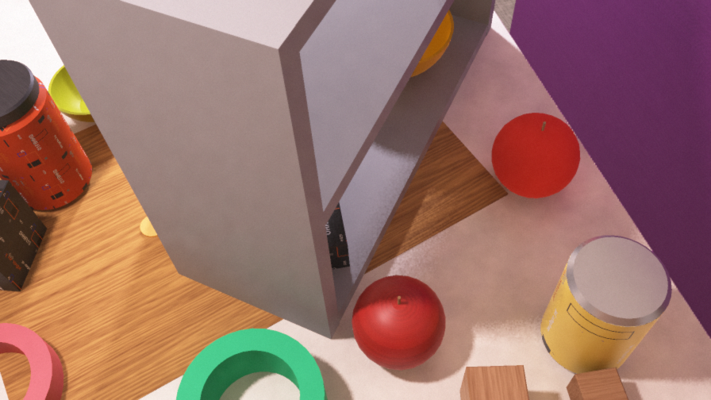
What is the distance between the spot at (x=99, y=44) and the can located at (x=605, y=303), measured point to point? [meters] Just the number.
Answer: 0.369
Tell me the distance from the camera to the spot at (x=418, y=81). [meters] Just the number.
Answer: 0.729
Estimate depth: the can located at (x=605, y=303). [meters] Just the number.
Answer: 0.476
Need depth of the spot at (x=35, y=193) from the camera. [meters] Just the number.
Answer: 0.644
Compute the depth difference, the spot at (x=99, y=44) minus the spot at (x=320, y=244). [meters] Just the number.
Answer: -0.094
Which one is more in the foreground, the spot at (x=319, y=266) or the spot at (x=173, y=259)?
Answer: spot at (x=319, y=266)
